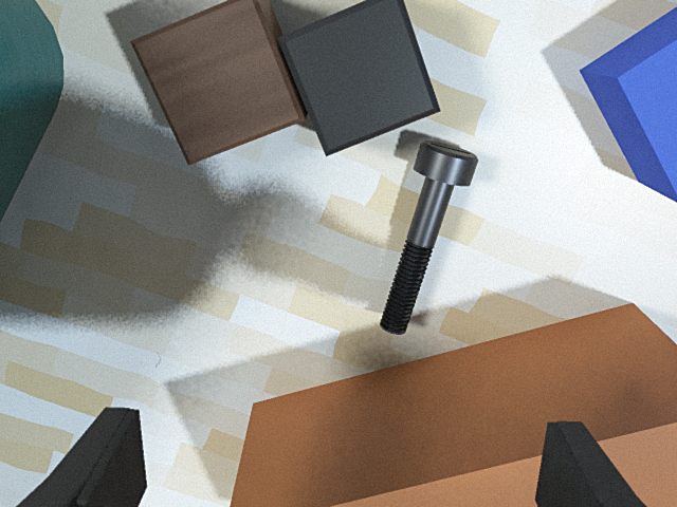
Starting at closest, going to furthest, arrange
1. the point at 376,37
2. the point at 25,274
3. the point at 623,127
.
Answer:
the point at 376,37
the point at 623,127
the point at 25,274

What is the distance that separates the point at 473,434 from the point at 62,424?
128 millimetres

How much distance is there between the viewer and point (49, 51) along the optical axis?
148 mm

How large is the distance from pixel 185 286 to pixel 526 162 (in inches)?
3.97

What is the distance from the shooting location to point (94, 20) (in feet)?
0.500

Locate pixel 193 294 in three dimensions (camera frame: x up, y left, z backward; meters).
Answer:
(-0.012, 0.042, -0.178)

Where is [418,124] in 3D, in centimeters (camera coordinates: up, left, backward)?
(3.4, -2.1, -16.1)

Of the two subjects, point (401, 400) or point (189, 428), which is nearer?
point (401, 400)

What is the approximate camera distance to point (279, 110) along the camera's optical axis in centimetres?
13.2

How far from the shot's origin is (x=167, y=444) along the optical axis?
197 mm

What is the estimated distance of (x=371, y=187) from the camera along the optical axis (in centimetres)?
16.7

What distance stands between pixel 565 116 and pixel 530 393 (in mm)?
72

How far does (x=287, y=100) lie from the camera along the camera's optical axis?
132 millimetres

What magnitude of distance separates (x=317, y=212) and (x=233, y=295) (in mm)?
35

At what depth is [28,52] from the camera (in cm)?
13.8

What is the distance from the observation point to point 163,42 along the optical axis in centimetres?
12.8
